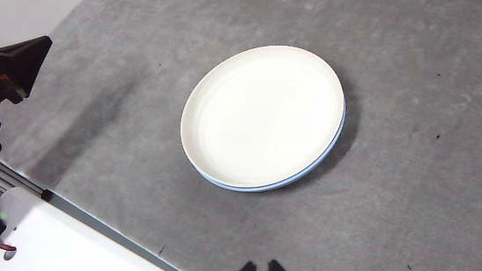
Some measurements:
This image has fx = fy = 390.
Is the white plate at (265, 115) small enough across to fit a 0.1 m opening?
no
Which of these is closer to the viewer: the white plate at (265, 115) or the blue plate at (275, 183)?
Between the white plate at (265, 115) and the blue plate at (275, 183), the lens is nearest to the blue plate.
